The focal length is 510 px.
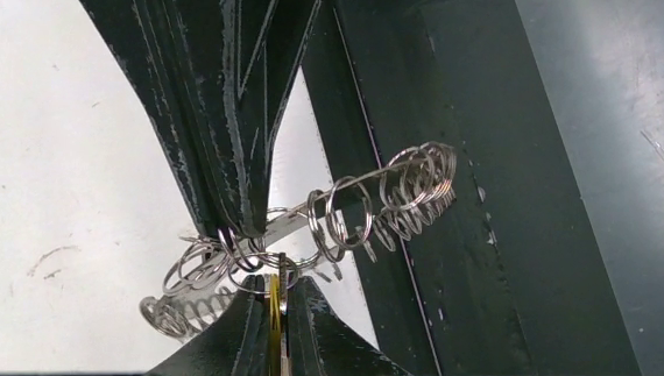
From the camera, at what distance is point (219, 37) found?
11.2cm

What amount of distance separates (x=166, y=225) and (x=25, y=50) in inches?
7.77

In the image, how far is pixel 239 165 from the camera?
12.7 cm

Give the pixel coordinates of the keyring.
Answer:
(353, 182)

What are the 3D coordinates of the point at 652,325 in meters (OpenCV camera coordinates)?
(0.217, 0.093, 0.352)

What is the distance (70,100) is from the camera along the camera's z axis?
0.402 meters

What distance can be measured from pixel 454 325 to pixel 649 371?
13.0cm

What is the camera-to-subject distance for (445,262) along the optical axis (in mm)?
367

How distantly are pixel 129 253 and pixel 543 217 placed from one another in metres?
0.306

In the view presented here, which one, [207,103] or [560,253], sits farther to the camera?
[560,253]

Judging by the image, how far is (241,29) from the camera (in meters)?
0.126

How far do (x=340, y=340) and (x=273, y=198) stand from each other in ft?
0.963

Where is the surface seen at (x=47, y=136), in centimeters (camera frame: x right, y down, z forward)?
(-23.2, -4.2, 39.7)

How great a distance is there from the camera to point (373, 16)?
40.3cm

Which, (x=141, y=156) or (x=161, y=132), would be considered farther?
(x=141, y=156)

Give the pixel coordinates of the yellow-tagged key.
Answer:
(273, 349)

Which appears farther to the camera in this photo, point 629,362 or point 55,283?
point 55,283

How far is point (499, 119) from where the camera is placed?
38.3 centimetres

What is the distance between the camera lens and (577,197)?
370 millimetres
